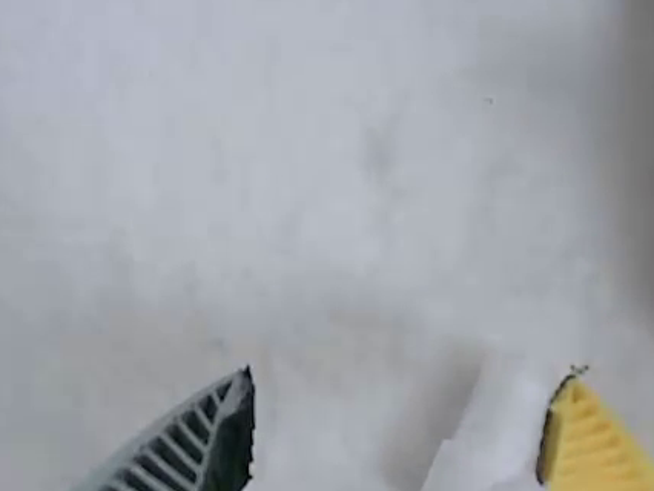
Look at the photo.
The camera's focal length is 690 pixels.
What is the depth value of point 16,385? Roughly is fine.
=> It's about 18 centimetres away.
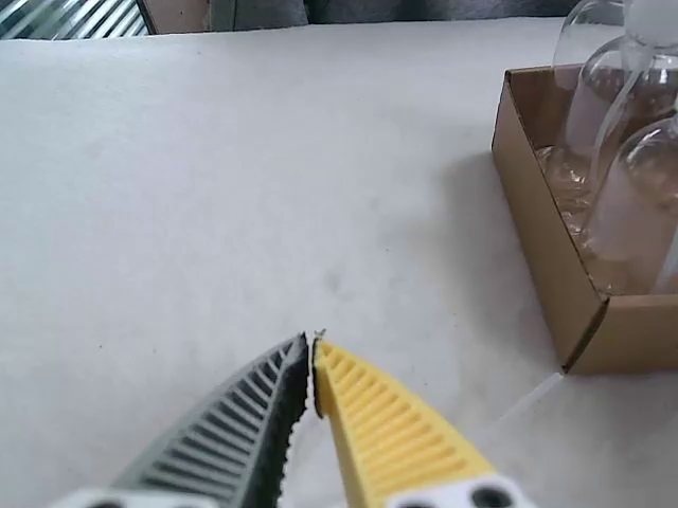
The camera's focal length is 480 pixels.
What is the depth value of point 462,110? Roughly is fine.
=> It's about 41 centimetres away.
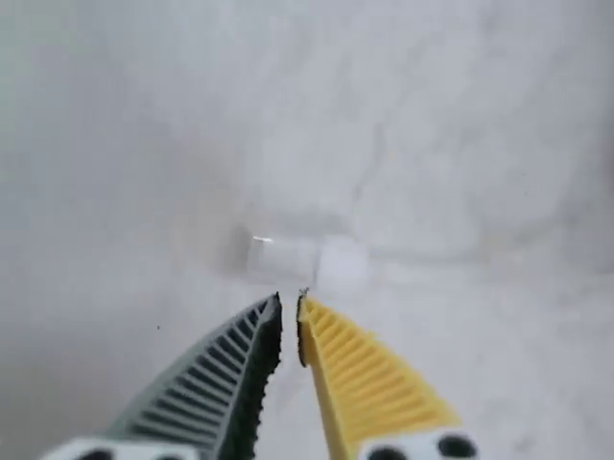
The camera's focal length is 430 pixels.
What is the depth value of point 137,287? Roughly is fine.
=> It's about 17 centimetres away.
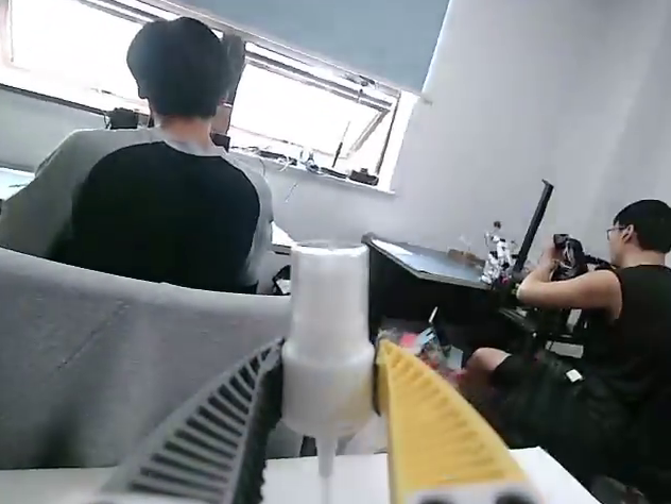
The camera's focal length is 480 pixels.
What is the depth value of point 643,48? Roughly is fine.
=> It's about 259 centimetres away.
